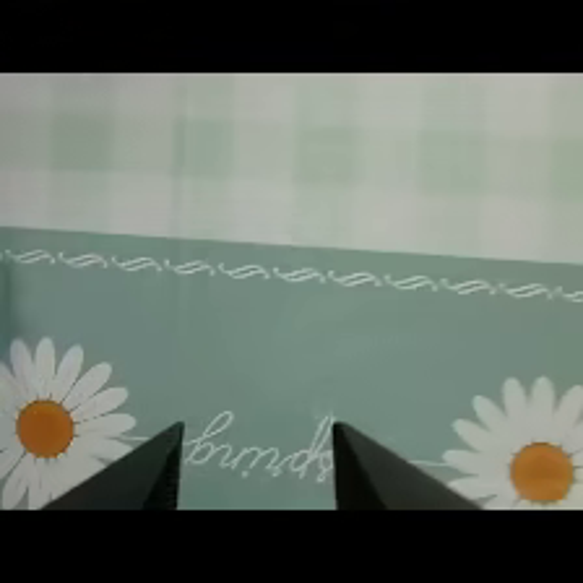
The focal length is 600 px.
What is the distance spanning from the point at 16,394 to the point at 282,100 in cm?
26.7

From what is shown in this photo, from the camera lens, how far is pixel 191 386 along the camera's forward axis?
399 mm

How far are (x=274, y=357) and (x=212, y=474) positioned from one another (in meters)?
0.089

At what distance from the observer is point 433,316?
0.388 m

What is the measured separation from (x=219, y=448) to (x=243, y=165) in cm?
19.0

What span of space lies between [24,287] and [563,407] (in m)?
0.362

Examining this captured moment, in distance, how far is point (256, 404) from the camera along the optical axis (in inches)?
15.59

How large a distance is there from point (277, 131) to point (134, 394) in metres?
0.200

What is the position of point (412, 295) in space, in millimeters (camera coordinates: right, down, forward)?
(104, -19, 390)

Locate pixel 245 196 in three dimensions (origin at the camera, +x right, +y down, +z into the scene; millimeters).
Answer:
(-5, -85, 397)

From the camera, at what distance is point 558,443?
382 mm

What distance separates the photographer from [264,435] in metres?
0.395

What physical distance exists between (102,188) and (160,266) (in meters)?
0.066

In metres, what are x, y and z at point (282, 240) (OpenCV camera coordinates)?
(0.019, -0.055, 0.396)

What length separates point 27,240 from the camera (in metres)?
0.406

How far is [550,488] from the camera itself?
0.382 metres

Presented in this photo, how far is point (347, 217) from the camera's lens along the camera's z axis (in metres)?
0.394

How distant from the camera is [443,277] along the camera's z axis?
15.30 inches
